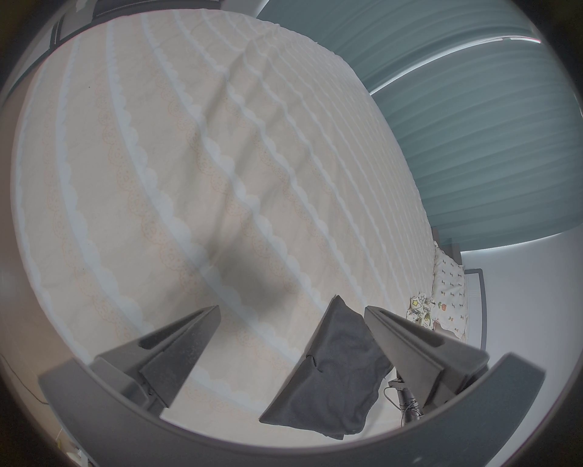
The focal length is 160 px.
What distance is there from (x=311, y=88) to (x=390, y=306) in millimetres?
579

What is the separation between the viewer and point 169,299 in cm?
10.4

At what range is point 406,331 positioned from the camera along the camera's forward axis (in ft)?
0.17

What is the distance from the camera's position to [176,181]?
12.1 cm

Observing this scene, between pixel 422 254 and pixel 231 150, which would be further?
pixel 422 254

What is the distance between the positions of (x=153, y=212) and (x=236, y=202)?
3.12 inches

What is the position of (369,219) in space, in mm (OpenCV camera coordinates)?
(175, -32, 327)

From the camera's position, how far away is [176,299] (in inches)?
4.25

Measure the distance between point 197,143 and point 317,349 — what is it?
275 mm

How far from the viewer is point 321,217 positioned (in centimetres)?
23.0

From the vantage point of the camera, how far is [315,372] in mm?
154

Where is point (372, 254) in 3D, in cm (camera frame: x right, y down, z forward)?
(17.3, 4.5, 31.2)

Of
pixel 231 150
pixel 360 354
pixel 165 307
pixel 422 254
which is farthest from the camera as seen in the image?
pixel 422 254

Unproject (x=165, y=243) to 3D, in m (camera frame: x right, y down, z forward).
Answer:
(-0.105, 0.009, 0.110)

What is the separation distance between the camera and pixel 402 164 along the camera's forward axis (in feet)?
2.45

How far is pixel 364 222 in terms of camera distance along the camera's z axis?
31.0 cm

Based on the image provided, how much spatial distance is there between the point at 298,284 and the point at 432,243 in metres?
1.44

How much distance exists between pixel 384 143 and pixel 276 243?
28.46 inches

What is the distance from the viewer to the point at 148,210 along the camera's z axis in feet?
0.34

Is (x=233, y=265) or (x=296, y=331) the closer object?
(x=233, y=265)

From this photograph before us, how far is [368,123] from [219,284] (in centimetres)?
70.3

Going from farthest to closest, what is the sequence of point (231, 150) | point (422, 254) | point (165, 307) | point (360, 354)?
point (422, 254) → point (360, 354) → point (231, 150) → point (165, 307)

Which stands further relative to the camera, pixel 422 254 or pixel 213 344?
pixel 422 254
